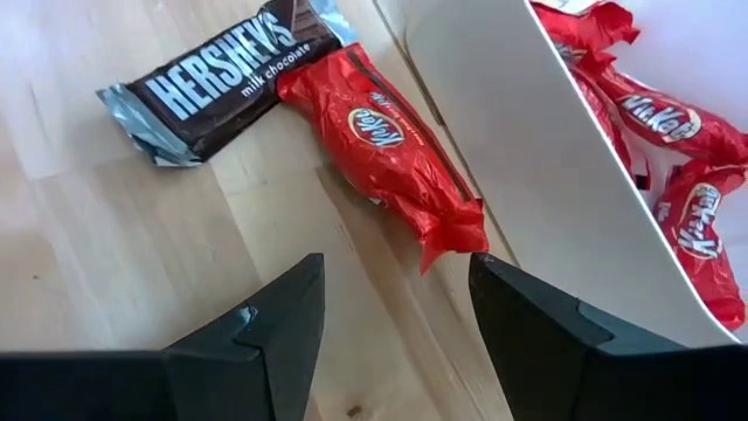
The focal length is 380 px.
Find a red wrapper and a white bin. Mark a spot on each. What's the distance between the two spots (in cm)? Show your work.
Red wrapper: at (380, 142), depth ≈ 11.3 cm
White bin: at (567, 205), depth ≈ 11.8 cm
Gap across the image ≈ 6.1 cm
Depth gap = 11.8 - 11.3 = 0.5 cm
Total distance = √(gap across the image² + depth gap²) = √(6.1² + 0.5²) = 6.1 cm
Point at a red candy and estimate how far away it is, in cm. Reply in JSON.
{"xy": [582, 33], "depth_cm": 17.3}
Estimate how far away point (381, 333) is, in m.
0.121
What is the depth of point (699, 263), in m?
0.150
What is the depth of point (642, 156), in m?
0.179
